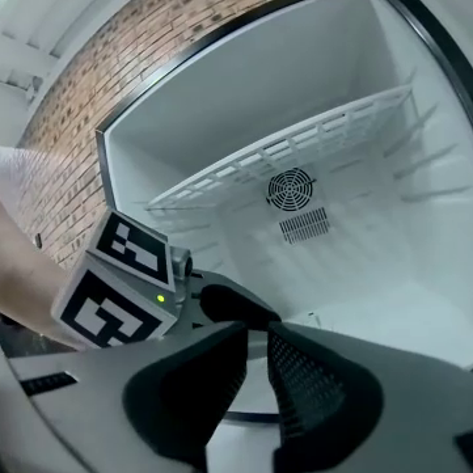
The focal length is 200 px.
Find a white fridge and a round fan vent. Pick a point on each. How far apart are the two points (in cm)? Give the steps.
White fridge: at (368, 269), depth ≈ 32.9 cm
Round fan vent: at (288, 190), depth ≈ 35.9 cm
Gap across the image ≈ 20.4 cm
Depth gap = 35.9 - 32.9 = 3.0 cm
Total distance = √(gap across the image² + depth gap²) = √(20.4² + 3.0²) = 20.6 cm
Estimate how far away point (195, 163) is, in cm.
40.3
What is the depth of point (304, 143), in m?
0.231
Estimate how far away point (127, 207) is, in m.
0.233
